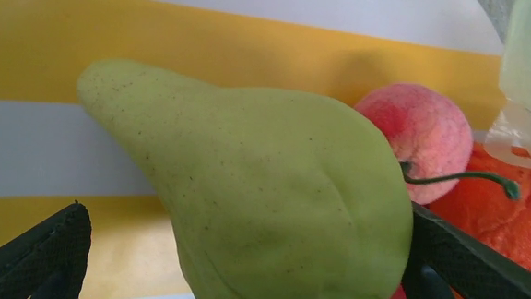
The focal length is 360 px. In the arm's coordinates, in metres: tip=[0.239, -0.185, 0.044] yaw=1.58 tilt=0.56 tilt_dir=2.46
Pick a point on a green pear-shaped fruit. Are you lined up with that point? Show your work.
Green pear-shaped fruit: at (279, 185)
Going straight down, the gripper lands at: (241, 222)
Offset right in the image ≈ 0.000 m
Offset up in the image ≈ 0.016 m
Image right, in the arm's axes = (cos(yaw), sin(yaw)) = (cos(1.58), sin(1.58)) = (-0.009, 1.000)
Image up, in the arm's axes = (-sin(yaw), cos(yaw)) = (-1.000, -0.009)
Move = offset right × image right + offset up × image up = 0.000 × (-0.009, 1.000) + 0.016 × (-1.000, -0.009) = (-0.016, 0.000) m
Target = tip + move = (0.239, -0.185) + (-0.016, 0.000) = (0.223, -0.185) m
Distance to move = √((-0.016)² + 0.000²) = 0.016 m
Lined up (within 0.02 m)? 0.016 < 0.02, so yes
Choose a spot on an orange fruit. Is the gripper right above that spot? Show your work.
Orange fruit: at (478, 207)
Going straight down, the gripper lands at: (241, 222)
Offset right in the image ≈ 0.091 m
Offset up in the image ≈ -0.009 m (measured parallel to the ground, though from here the point appears above the landing spot)
Image right, in the arm's axes = (cos(yaw), sin(yaw)) = (cos(1.58), sin(1.58)) = (-0.009, 1.000)
Image up, in the arm's axes = (-sin(yaw), cos(yaw)) = (-1.000, -0.009)
Move = offset right × image right + offset up × image up = 0.091 × (-0.009, 1.000) + (-0.009) × (-1.000, -0.009) = (0.008, 0.091) m
Target = tip + move = (0.239, -0.185) + (0.008, 0.091) = (0.247, -0.094) m
Distance to move = √(0.008² + 0.091²) = 0.091 m
Lined up (within 0.02 m)? 0.091 ≥ 0.02, so no
